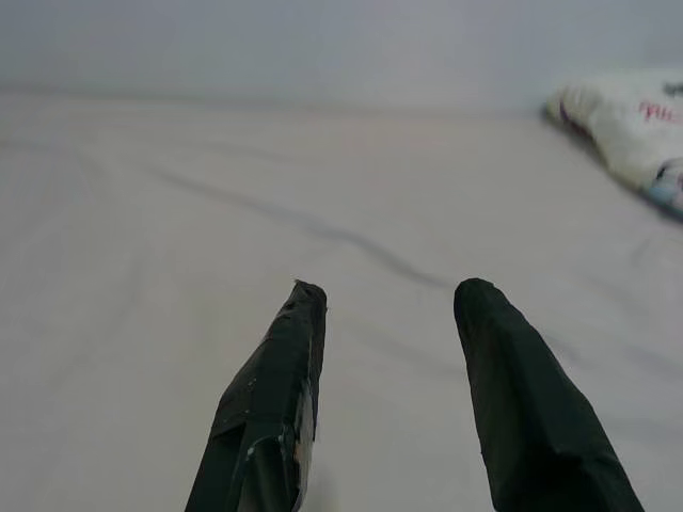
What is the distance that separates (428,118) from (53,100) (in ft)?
2.31

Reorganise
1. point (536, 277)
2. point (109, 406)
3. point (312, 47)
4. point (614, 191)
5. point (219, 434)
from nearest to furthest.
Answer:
1. point (219, 434)
2. point (109, 406)
3. point (536, 277)
4. point (614, 191)
5. point (312, 47)

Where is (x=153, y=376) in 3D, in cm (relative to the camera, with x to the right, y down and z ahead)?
(-14.2, 9.0, 31.9)

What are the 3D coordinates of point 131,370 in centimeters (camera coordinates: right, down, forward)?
(-15.9, 8.7, 32.2)

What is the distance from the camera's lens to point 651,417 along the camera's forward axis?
0.31 metres

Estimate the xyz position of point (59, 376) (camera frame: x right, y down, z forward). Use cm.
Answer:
(-20.8, 8.9, 31.3)

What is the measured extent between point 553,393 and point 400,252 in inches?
15.64

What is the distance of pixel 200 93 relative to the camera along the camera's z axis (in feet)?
2.69

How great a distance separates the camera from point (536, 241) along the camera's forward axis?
1.613ft

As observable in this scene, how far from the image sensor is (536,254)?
472 millimetres

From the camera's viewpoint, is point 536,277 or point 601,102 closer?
point 536,277

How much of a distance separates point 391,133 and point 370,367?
1.701 feet

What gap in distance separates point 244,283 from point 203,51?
573 millimetres

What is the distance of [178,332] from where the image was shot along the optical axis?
13.95 inches

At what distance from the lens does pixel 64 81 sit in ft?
2.68

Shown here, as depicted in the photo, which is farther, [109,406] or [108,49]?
[108,49]

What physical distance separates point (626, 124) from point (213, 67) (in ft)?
2.29

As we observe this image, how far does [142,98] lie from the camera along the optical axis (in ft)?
2.72

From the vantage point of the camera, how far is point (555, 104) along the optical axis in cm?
81.0

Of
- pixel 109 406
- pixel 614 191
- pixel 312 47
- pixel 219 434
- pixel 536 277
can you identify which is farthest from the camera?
pixel 312 47

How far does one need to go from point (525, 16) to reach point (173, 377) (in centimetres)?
81.6

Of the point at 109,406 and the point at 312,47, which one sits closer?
the point at 109,406

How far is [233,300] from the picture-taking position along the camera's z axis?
15.36 inches
